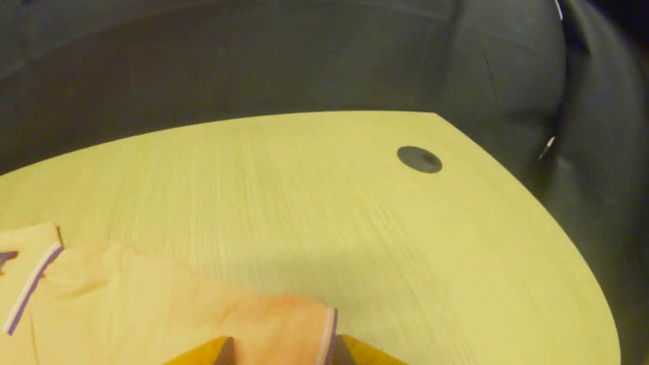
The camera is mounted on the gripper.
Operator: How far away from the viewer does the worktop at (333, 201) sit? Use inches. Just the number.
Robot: 8.7
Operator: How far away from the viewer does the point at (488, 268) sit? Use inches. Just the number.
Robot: 7.1
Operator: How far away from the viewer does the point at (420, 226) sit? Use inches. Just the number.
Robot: 8.2
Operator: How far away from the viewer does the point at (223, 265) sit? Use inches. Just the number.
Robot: 6.3
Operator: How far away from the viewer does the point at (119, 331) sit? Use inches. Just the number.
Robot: 4.1
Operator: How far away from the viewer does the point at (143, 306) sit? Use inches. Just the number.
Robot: 4.9
